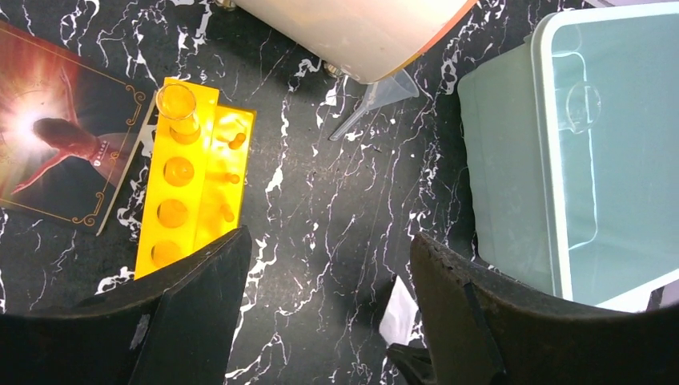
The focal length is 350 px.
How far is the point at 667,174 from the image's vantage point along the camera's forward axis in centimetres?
40.1

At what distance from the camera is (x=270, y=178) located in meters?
0.370

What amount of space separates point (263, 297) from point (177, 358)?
1.005 feet

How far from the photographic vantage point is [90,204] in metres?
0.310

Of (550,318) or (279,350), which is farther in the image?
(279,350)

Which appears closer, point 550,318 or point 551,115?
point 550,318

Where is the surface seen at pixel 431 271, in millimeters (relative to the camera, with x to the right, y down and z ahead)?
(33, 25, 116)

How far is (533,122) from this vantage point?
1.058 feet

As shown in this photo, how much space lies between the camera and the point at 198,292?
0.095 meters

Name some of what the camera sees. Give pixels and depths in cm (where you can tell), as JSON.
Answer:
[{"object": "clear funnel", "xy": [376, 98]}, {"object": "cream drum", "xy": [360, 32], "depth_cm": 21.9}, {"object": "teal bin", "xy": [496, 160], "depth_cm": 39.3}, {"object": "yellow tube rack", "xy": [200, 200]}, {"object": "picture card", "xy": [56, 152], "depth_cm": 29.8}]

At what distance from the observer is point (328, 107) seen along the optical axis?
0.384 m

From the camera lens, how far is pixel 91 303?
7.5cm

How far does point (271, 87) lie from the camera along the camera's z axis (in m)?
0.362

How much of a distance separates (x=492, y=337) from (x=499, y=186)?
364mm

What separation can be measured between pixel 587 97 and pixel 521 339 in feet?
1.710

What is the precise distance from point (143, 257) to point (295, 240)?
0.163m

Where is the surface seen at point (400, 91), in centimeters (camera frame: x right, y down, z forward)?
(7.9, -12.3, 40.7)

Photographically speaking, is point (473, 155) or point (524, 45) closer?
point (524, 45)
